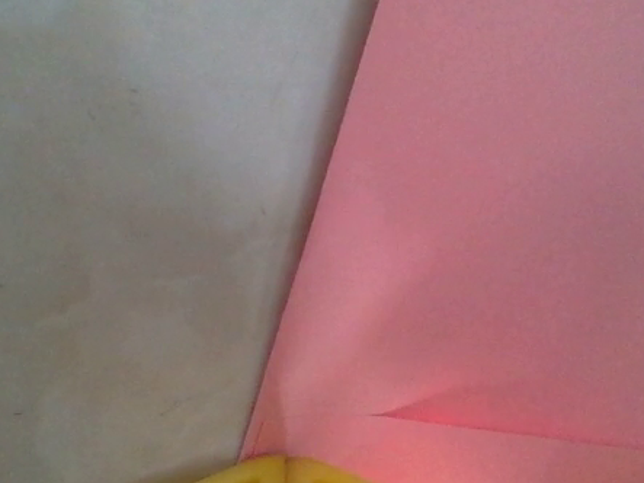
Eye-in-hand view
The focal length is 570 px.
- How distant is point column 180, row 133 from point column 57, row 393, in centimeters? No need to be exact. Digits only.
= 4
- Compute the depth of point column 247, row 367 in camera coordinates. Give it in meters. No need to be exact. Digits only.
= 0.08
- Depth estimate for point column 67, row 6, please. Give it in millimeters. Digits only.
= 63
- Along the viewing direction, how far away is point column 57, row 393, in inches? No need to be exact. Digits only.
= 3
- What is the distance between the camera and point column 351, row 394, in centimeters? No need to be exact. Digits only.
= 10
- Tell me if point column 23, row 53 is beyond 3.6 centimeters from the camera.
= Yes.
